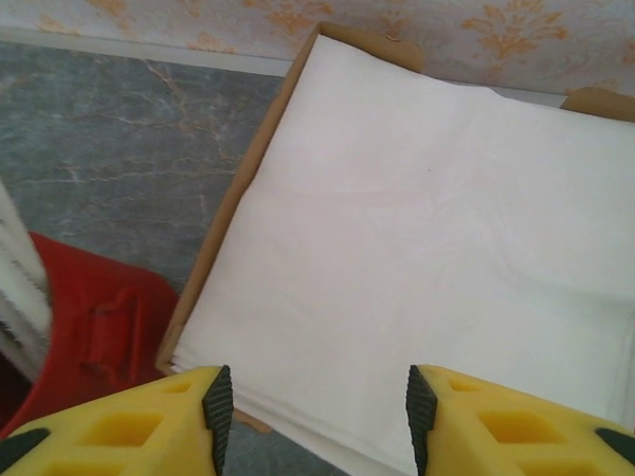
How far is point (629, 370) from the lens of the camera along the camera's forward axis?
18.2cm

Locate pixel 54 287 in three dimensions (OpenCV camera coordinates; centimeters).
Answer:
(-9.7, 1.8, 15.1)

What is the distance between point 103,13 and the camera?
31.4 centimetres

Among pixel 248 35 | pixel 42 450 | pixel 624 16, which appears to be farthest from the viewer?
pixel 248 35

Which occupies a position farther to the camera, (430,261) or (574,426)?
(430,261)

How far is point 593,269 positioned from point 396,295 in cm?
9.4

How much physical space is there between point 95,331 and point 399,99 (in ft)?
0.630

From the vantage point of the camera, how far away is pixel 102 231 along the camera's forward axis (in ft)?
0.926

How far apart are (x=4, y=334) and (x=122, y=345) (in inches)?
2.06

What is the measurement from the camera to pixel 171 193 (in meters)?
0.283

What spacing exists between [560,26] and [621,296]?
0.155 metres

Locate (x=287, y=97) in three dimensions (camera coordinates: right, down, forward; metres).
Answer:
(-0.017, -0.080, 0.234)

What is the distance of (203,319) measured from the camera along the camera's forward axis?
210 mm

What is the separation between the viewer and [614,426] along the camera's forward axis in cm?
6.5

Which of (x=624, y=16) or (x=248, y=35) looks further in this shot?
(x=248, y=35)

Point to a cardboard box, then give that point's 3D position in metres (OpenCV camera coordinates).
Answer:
(245,179), at (-0.040, -0.032, 0.227)

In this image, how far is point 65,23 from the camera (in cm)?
33.6

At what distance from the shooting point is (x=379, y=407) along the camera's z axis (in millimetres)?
194
